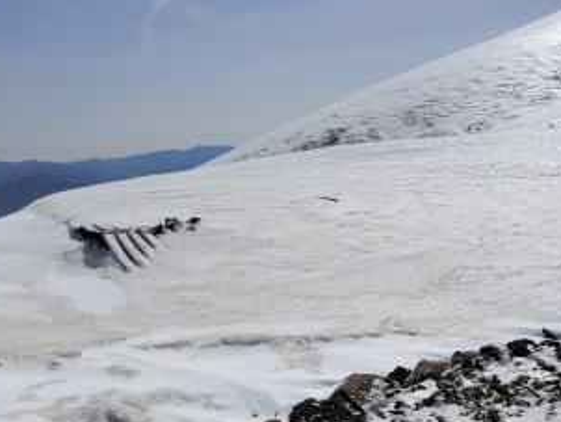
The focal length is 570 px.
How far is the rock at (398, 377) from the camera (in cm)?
633.6
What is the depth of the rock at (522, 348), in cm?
672.7
